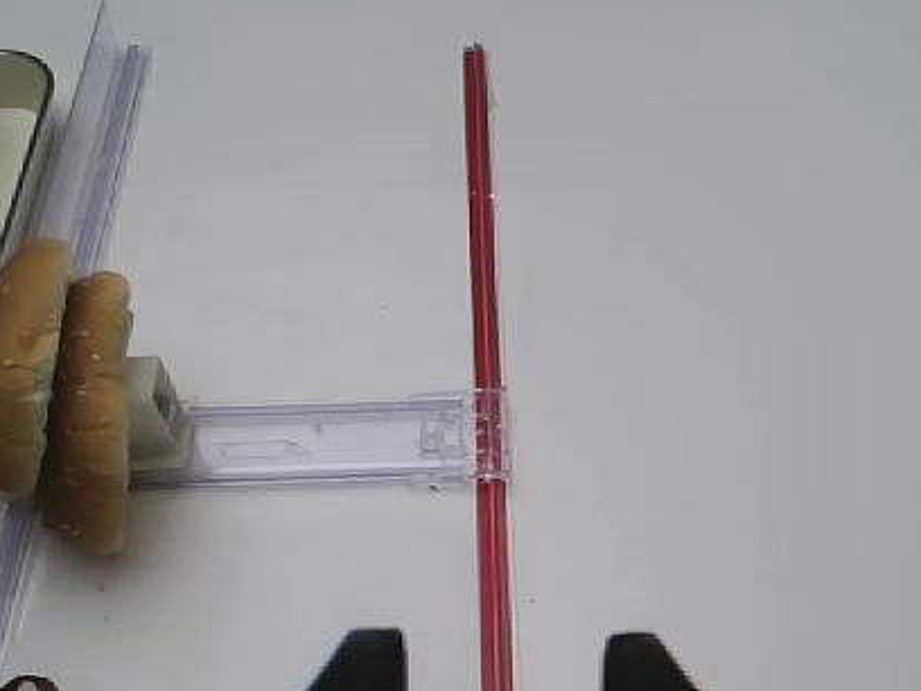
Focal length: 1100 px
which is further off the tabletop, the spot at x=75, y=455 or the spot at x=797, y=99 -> The spot at x=75, y=455.
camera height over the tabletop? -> 33.4cm.
